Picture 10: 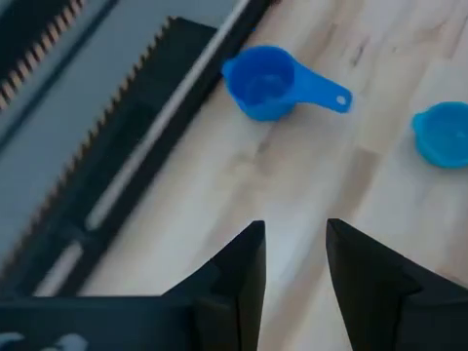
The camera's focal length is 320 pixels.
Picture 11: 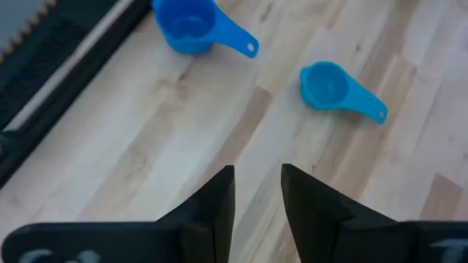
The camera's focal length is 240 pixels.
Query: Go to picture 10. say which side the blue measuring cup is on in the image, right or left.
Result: right
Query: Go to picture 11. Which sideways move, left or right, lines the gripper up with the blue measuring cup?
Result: right
